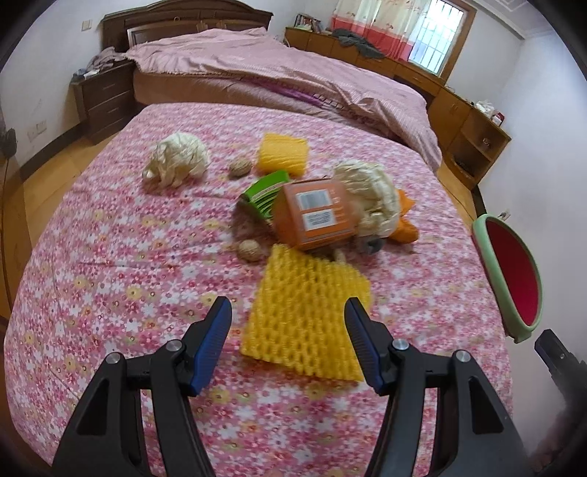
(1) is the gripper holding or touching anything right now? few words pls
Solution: Nothing visible in its grip
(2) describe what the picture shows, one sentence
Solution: Black gripper fingers reach over a table with a pink floral cover holding a yellow cloth, crumpled plastic bags, a small box and other small items, with a bed and wooden cabinets in the background.
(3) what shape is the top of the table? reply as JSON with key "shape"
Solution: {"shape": "oval"}
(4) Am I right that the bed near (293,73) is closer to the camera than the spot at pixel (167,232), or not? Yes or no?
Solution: no
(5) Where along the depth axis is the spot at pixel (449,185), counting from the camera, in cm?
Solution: about 170.1 cm
